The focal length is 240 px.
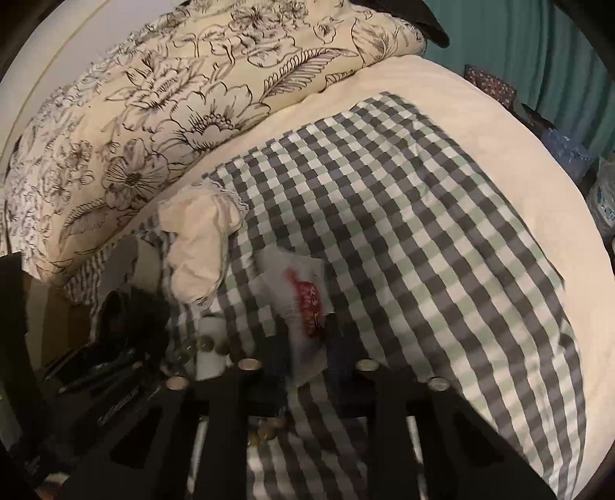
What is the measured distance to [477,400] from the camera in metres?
0.083

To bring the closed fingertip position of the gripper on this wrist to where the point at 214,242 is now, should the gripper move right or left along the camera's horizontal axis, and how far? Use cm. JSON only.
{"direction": "left", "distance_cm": 6.4}

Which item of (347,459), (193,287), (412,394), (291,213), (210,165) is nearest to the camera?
(412,394)

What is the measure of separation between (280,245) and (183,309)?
0.310 ft

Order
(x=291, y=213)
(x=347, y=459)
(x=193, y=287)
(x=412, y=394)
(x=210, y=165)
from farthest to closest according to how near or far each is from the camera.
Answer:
(x=210, y=165), (x=291, y=213), (x=193, y=287), (x=347, y=459), (x=412, y=394)

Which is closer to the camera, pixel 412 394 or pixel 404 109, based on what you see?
pixel 412 394

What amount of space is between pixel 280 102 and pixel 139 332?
275mm

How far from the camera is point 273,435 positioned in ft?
0.367

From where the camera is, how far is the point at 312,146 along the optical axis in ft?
0.628

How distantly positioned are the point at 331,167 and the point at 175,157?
186mm

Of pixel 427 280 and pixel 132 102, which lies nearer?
pixel 427 280

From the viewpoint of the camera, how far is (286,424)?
0.114 metres

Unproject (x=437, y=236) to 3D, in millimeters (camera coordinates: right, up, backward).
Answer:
(78, 13, -126)

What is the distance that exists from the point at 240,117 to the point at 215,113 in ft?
0.098

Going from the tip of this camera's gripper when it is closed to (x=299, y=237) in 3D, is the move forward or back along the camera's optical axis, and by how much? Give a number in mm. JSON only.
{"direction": "forward", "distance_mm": 33}

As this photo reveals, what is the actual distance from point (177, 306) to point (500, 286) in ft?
0.735

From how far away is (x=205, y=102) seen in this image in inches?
8.08

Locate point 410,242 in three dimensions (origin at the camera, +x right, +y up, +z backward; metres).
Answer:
(0.063, 0.009, -0.135)

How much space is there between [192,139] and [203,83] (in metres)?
0.070

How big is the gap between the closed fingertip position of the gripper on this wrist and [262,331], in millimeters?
35

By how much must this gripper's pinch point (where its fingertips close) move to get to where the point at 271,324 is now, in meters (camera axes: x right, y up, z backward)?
(-0.024, -0.006, -0.015)

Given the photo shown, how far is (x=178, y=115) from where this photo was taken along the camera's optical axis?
20.5cm

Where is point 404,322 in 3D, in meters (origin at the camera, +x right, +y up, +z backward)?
(0.053, -0.035, -0.119)

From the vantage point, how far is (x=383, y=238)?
0.470ft

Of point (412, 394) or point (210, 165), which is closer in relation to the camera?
point (412, 394)

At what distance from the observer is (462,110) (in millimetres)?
175

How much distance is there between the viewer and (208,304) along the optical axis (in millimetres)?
161
